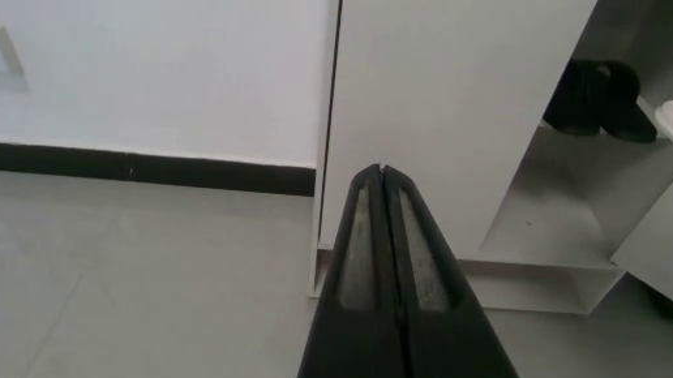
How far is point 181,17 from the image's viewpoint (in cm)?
65.5

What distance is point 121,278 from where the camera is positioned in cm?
69.1

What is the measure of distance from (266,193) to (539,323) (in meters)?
0.538

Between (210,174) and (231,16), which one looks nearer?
(231,16)

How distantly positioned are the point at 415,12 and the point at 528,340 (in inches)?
21.54

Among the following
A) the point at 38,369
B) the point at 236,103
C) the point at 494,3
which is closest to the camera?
the point at 494,3

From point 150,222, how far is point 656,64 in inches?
33.12

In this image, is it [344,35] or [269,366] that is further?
[269,366]

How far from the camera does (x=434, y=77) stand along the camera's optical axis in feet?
1.373

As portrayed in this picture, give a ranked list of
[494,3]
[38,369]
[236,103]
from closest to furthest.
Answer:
1. [494,3]
2. [38,369]
3. [236,103]

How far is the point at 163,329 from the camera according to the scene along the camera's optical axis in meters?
0.632

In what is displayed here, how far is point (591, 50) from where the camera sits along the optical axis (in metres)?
0.672

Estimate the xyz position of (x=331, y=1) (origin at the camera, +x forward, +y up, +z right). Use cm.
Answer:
(37.0, 16.0, -0.4)

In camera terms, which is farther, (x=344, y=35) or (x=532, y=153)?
(x=532, y=153)

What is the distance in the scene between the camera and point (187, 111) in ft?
2.473

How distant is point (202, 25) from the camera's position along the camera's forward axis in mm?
660

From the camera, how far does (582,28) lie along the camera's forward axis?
0.388m

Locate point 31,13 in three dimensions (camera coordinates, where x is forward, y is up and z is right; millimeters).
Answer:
(658, 264, -459)

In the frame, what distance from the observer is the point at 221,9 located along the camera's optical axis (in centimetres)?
64.6

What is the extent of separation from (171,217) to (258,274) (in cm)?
20.6

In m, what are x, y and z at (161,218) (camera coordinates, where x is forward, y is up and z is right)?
(0.781, -0.054, -0.318)

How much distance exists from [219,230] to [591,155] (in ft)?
2.175

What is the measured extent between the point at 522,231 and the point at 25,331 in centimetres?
75.3
